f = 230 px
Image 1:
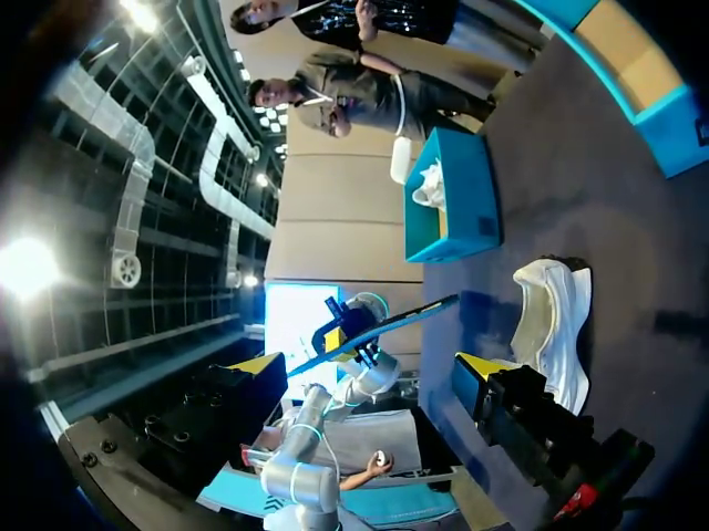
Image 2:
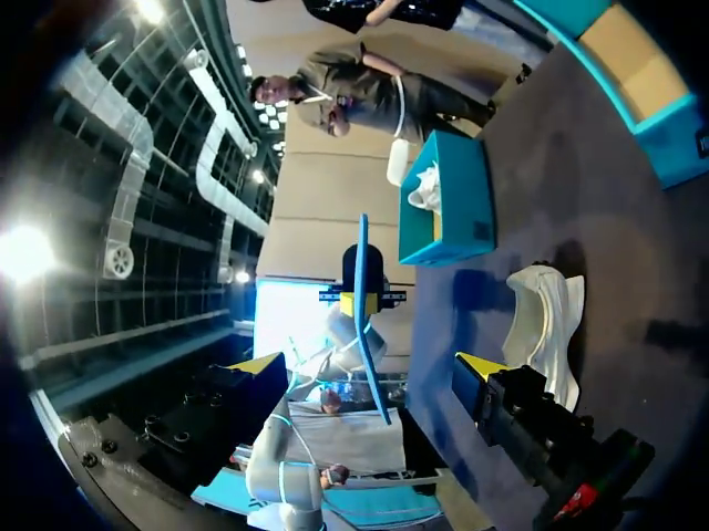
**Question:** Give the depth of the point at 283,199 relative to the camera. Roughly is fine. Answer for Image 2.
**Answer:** 7 ft

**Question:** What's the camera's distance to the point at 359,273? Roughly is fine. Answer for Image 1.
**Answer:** 7 ft

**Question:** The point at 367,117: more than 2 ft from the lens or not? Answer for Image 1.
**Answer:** yes

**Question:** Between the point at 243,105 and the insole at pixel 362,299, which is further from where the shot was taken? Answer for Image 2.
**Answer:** the point at 243,105

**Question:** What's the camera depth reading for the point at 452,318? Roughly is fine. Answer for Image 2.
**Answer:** 2 ft

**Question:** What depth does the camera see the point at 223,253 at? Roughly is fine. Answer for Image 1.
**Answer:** 17 ft

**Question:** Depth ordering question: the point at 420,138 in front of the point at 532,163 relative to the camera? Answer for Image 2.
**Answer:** no

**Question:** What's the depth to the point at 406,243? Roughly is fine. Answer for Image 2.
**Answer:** 3 ft

